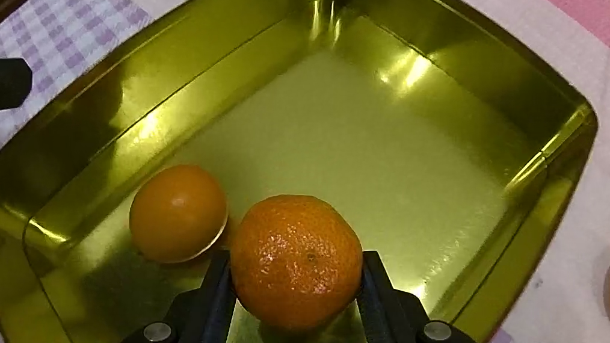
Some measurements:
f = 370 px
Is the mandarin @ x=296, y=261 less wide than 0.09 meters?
Yes.

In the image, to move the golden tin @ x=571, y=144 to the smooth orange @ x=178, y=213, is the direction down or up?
Down.

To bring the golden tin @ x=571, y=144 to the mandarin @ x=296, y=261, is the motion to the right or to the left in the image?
Left.

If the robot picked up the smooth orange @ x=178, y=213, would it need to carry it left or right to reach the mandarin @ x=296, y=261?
Right.

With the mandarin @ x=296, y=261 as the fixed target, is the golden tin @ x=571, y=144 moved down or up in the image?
Down.

